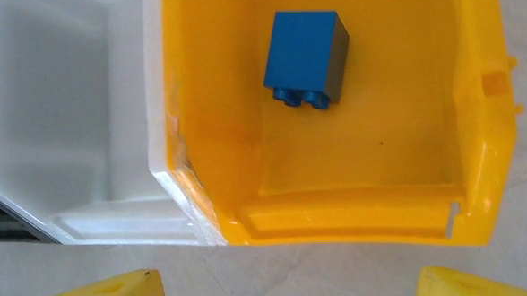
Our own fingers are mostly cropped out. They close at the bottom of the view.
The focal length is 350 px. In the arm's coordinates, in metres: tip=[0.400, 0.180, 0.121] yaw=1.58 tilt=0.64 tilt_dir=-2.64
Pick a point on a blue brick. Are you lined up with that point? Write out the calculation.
Blue brick: pixel (309, 40)
Spot straight below the gripper: (340, 245)
Gap right in the image ≈ -0.011 m
Gap up in the image ≈ 0.096 m
Image right, in the arm's axes = (cos(yaw), sin(yaw)) = (cos(1.58), sin(1.58)) = (-0.009, 1.000)
Image up, in the arm's axes = (-sin(yaw), cos(yaw)) = (-1.000, -0.009)
Move = gap right × image right + gap up × image up = -0.011 × (-0.009, 1.000) + 0.096 × (-1.000, -0.009) = (-0.096, -0.012) m
New position = tip + move = (0.400, 0.180) + (-0.096, -0.012) = (0.304, 0.168) m
Length of the move = √((-0.096)² + (-0.012)²) = 0.097 m
Lined up (within 0.02 m)? 0.097 ≥ 0.02, so no
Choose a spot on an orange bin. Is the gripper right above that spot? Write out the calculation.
Orange bin: pixel (405, 161)
Spot straight below the gripper: (340, 245)
Gap right in the image ≈ 0.029 m
Gap up in the image ≈ 0.039 m
Image right, in the arm's axes = (cos(yaw), sin(yaw)) = (cos(1.58), sin(1.58)) = (-0.009, 1.000)
Image up, in the arm's axes = (-sin(yaw), cos(yaw)) = (-1.000, -0.009)
Move = gap right × image right + gap up × image up = 0.029 × (-0.009, 1.000) + 0.039 × (-1.000, -0.009) = (-0.039, 0.029) m
New position = tip + move = (0.400, 0.180) + (-0.039, 0.029) = (0.361, 0.209) m
Length of the move = √((-0.039)² + 0.029²) = 0.049 m
Lined up (within 0.02 m)? 0.049 ≥ 0.02, so no
